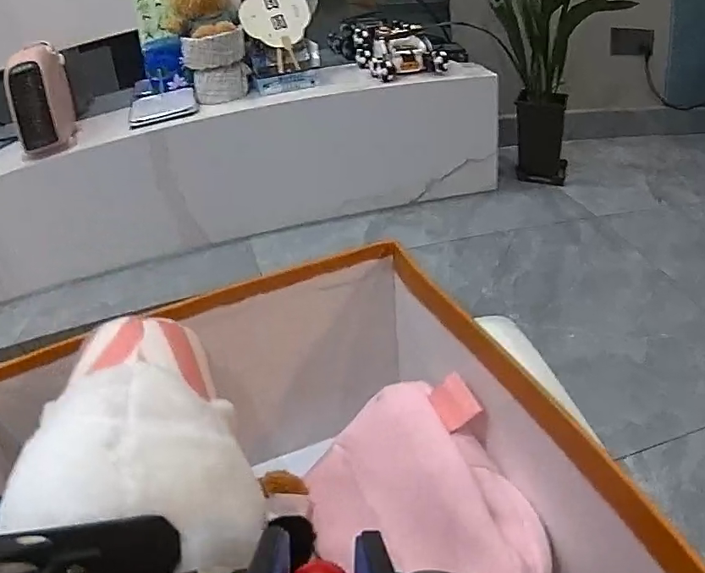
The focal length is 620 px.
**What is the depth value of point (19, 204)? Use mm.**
Roughly 1224 mm.

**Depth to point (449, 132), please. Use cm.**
I'd say 143.3 cm.

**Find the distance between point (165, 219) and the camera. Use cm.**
Maybe 134.9 cm.

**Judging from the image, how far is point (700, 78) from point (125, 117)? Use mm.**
Looks like 1757 mm.

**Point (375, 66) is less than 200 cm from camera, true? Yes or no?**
Yes

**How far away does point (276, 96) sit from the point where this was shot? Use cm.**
133.5 cm.

